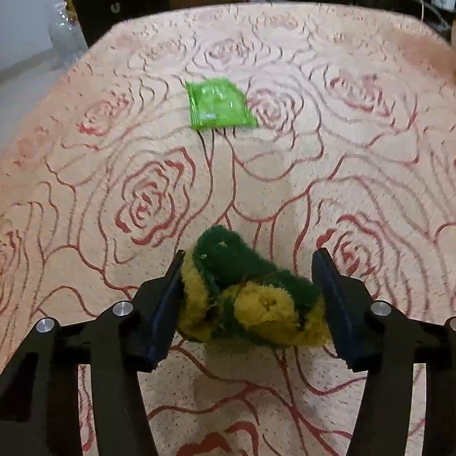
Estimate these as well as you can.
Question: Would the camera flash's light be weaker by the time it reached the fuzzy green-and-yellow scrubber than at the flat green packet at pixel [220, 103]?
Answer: No

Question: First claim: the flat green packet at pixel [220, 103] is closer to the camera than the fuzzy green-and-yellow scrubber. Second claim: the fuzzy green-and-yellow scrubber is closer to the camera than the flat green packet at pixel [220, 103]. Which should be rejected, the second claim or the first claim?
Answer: The first claim

